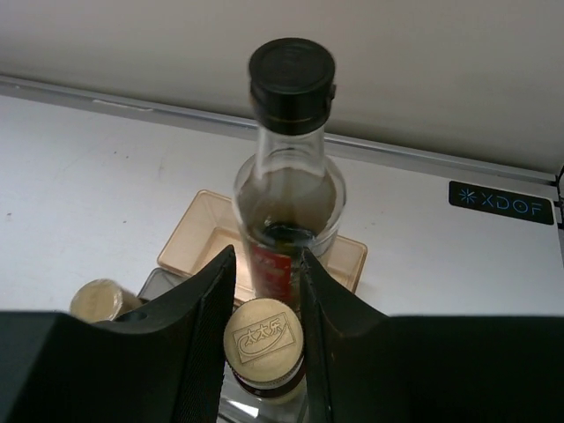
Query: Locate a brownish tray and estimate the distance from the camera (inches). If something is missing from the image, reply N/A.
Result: (198, 233), 13.4 in
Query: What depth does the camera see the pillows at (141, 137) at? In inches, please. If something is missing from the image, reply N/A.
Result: N/A
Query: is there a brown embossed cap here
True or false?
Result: true
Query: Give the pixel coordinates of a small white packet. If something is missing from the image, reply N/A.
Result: N/A
